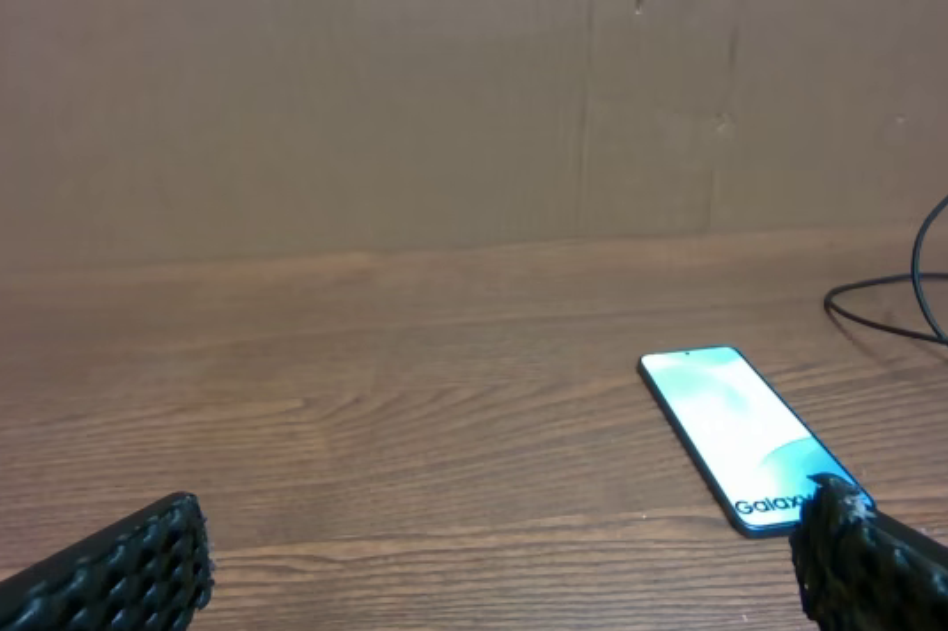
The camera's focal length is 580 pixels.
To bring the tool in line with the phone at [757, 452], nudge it right.
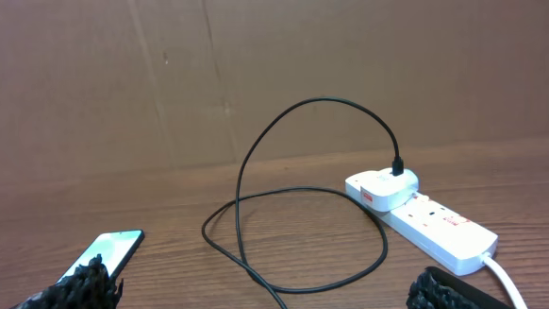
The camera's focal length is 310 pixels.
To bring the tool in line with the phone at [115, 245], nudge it left.
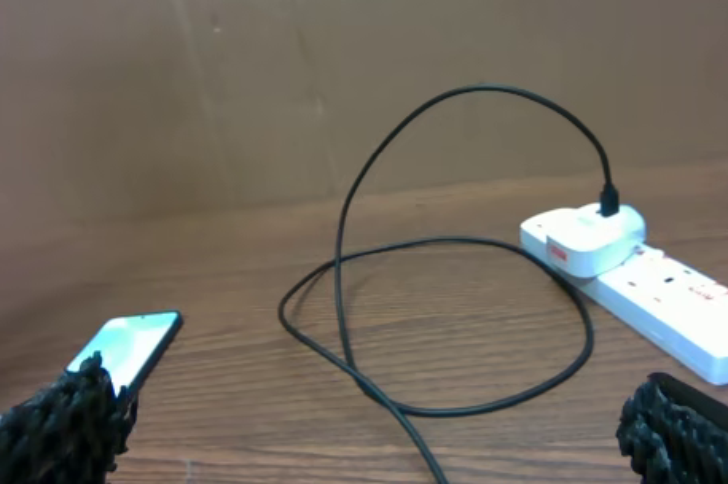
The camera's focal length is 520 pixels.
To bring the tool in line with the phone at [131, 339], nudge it left.
